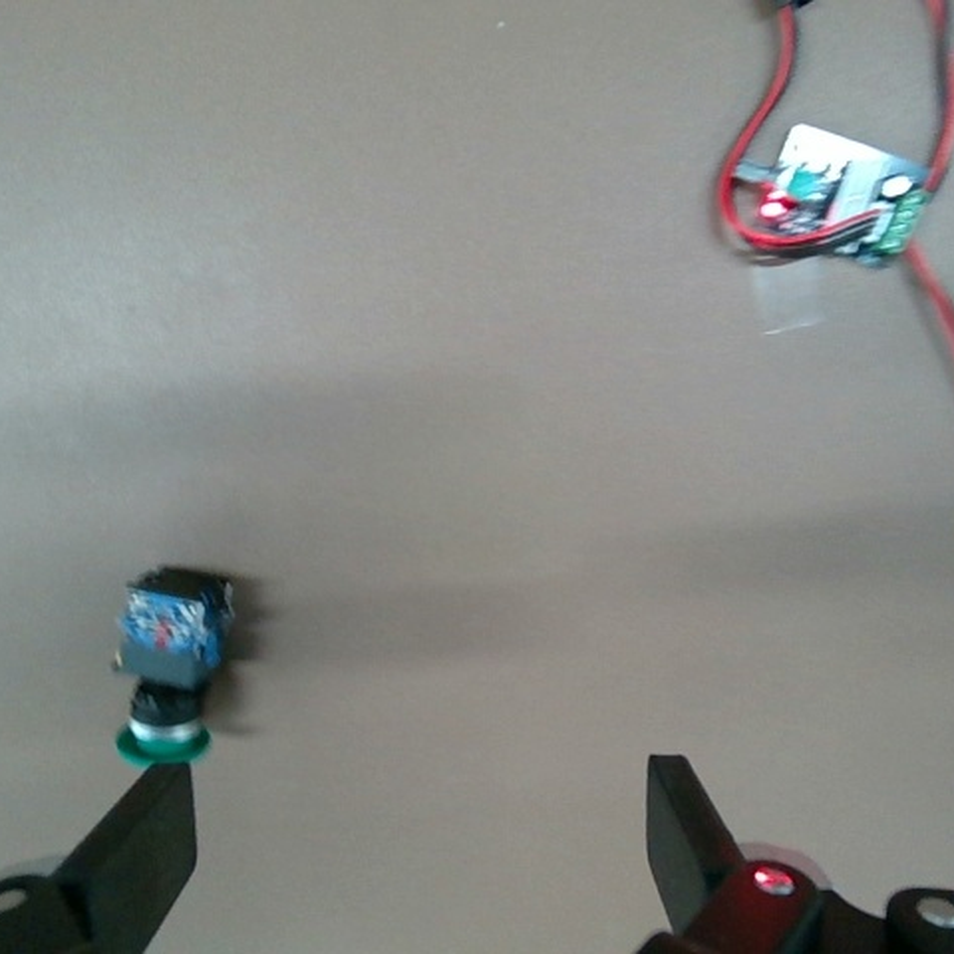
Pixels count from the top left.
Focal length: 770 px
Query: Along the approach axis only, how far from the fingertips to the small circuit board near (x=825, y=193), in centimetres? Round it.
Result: To be level with the small circuit board near (x=825, y=193), the gripper must still advance 11 centimetres.
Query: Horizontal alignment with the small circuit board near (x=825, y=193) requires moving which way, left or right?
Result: The small circuit board near (x=825, y=193) lies to the gripper's right.
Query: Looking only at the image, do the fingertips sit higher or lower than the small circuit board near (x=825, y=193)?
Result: The fingertips are lower in the image.
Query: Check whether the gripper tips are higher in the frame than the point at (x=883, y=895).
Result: Yes.
